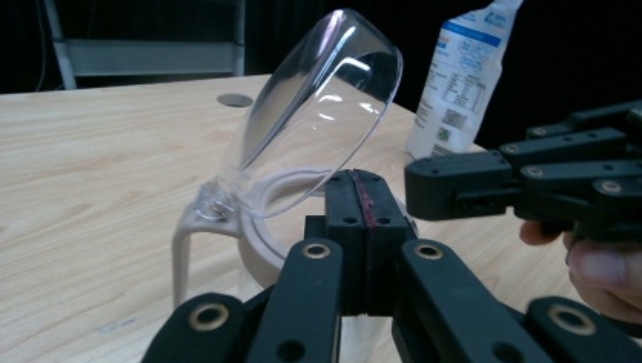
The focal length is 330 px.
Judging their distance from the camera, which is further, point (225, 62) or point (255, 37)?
point (255, 37)

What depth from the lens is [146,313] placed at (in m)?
0.193

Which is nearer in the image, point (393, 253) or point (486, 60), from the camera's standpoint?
point (393, 253)

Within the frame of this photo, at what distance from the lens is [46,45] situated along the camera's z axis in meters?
1.295

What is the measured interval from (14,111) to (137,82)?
1.330m

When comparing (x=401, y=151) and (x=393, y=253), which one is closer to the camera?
(x=393, y=253)

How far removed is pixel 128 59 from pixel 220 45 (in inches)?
16.45

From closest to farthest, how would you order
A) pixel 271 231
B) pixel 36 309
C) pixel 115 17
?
pixel 271 231 < pixel 36 309 < pixel 115 17

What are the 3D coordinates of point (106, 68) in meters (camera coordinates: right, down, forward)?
(-0.909, -0.479, 1.398)

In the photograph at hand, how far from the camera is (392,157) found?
1.332 feet

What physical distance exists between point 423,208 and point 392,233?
64 mm

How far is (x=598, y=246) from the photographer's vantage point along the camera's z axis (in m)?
0.124

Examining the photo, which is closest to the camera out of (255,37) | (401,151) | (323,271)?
(323,271)

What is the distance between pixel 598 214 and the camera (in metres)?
0.115

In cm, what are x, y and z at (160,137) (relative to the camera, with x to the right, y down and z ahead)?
(-17.0, -4.6, 35.1)

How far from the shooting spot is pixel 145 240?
0.236 m

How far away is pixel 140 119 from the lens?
1.230 feet

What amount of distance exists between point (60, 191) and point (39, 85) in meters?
1.566

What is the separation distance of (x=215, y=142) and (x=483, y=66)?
275 mm

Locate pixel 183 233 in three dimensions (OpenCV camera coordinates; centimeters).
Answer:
(-5.7, 2.1, 13.8)

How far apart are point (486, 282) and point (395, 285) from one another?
8.67 inches

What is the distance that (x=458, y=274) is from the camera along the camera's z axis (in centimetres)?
6.3

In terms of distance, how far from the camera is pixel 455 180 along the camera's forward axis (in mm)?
129
